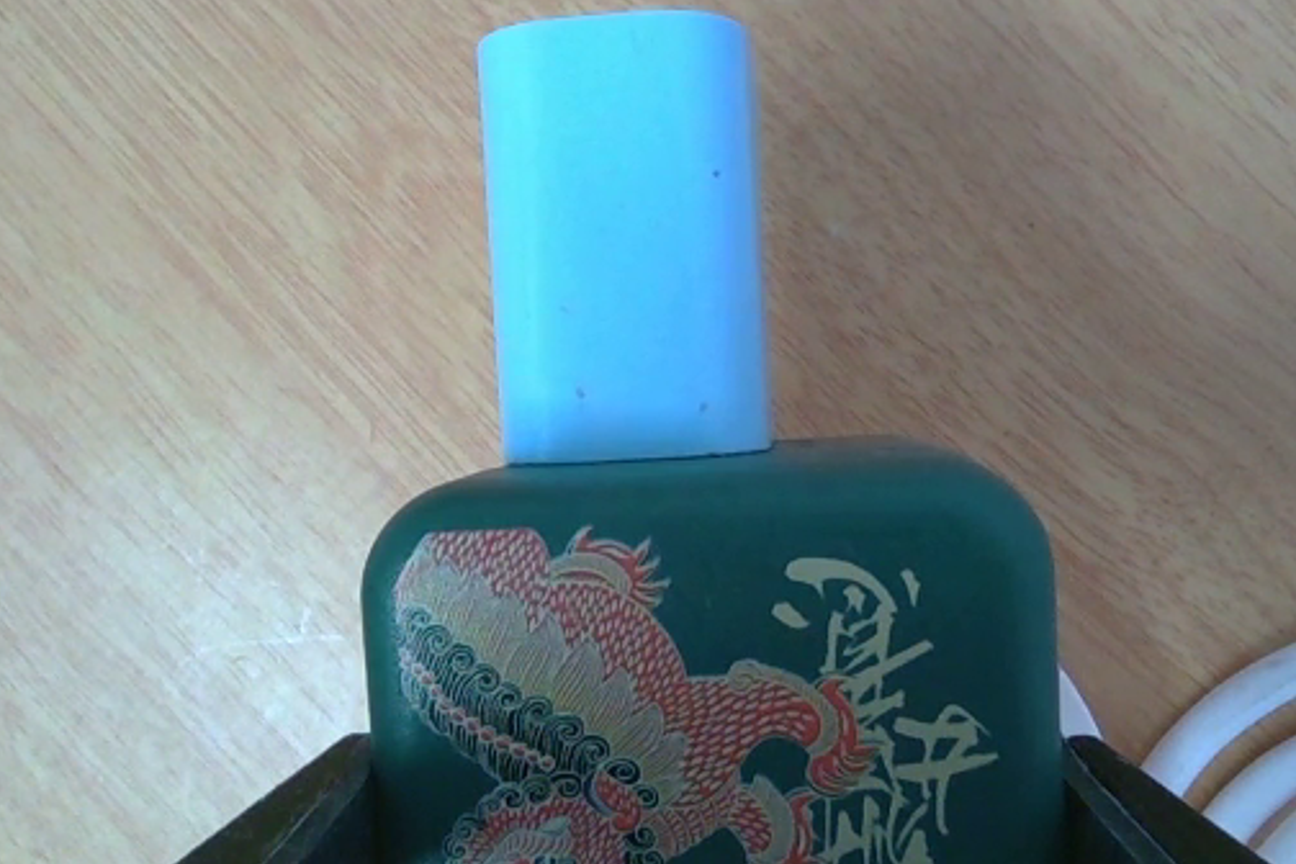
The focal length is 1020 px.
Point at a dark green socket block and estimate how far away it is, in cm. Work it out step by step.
Location: (716, 744)
Endpoints: (376, 763), (1057, 744)
Span in the image = √((1057 - 376)² + (763 - 744)²) = 681 px
Physical span ≈ 5.4 cm
Distance = focal length · physical span / span in the image = 1020 · 5.4 / 681 = 8.1 cm
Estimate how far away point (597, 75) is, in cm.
9.2
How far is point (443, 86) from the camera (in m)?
0.167
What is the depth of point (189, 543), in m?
0.175
